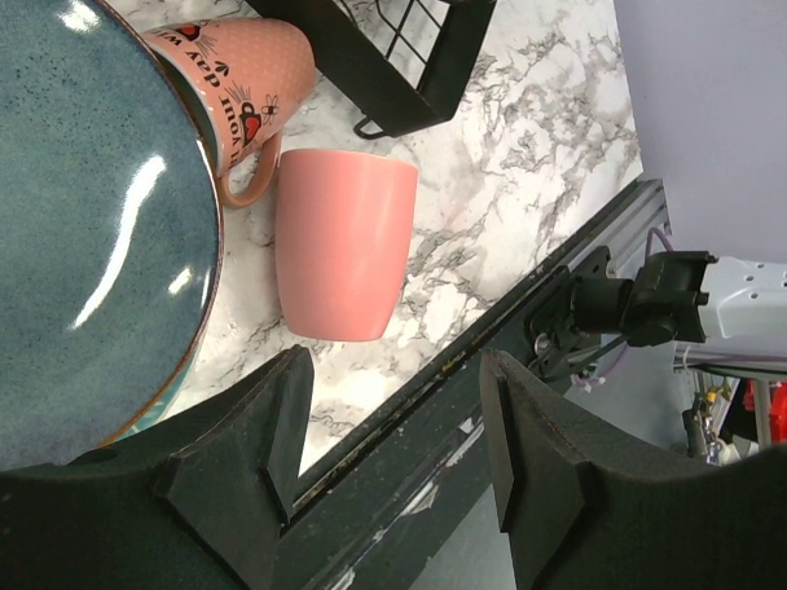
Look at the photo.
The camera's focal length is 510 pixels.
If a printer prints this photo starting from its bottom edge, which of the lettered salmon mug near (x=242, y=71) or the pink mug near (x=343, y=201) gets printed first?
=> The pink mug.
If you push the lettered salmon mug near (x=242, y=71) toward the centre of the photo, on which side of it are you, right or left?
=> Left.
If this photo were printed across a two-page spread, which page would the lettered salmon mug near (x=242, y=71) be on, right or left?
=> Left.
